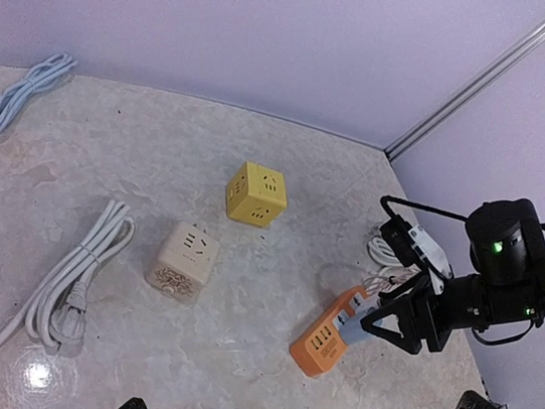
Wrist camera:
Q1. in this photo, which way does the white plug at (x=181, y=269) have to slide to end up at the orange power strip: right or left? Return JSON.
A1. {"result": "right"}

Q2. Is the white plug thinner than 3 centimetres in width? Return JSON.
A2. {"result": false}

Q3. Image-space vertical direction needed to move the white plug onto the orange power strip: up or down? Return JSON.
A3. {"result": "down"}

